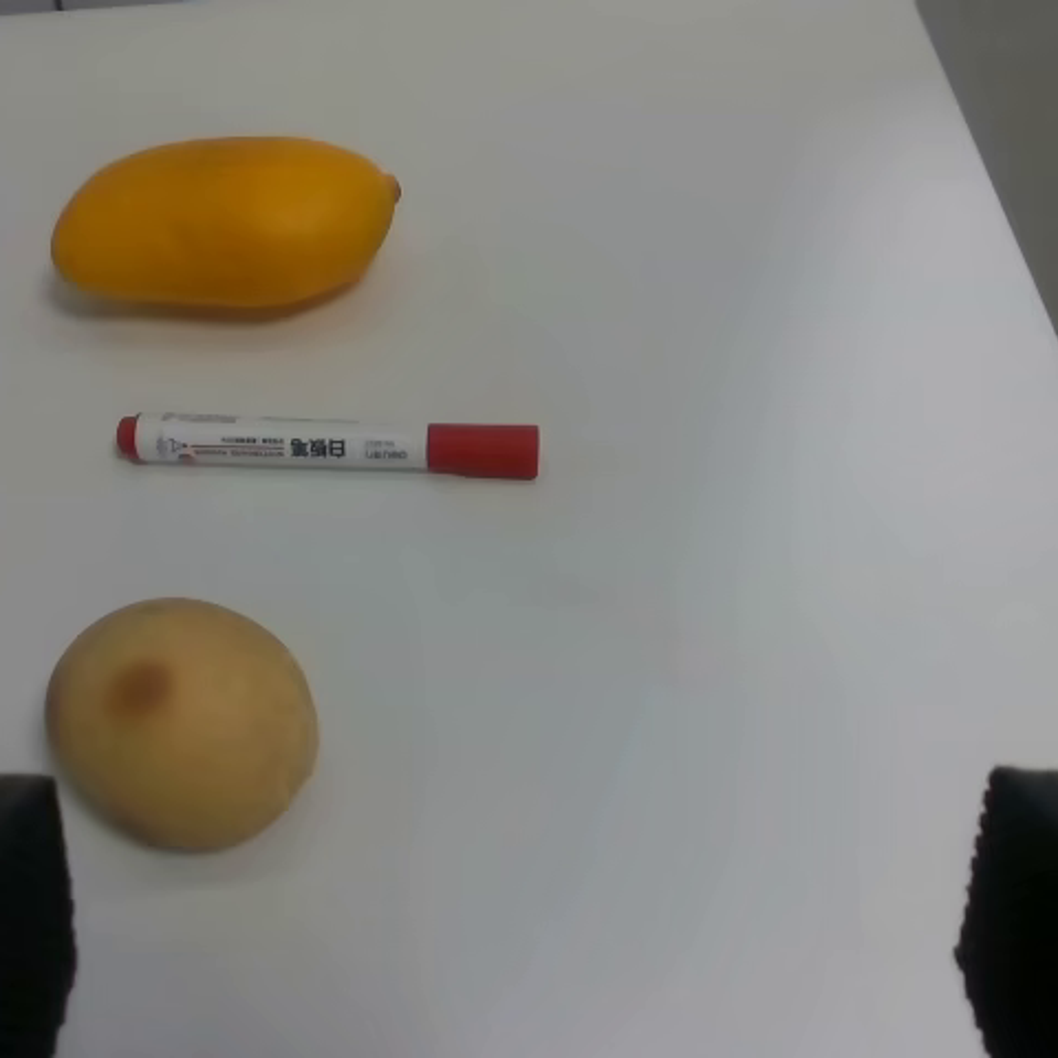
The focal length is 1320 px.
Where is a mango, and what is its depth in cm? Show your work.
Position in the image: (252, 221)
Edges: (63, 216), (389, 227)
Span in the image = sqrt((389 - 63)^2 + (227 - 216)^2) = 326 px
Physical span ≈ 11.3 cm
Depth = focal length * physical span / span in the image = 1320 * 11.3 / 326 = 45.8 cm
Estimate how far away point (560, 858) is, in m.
0.371
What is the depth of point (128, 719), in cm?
33.9
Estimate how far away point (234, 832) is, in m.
0.353
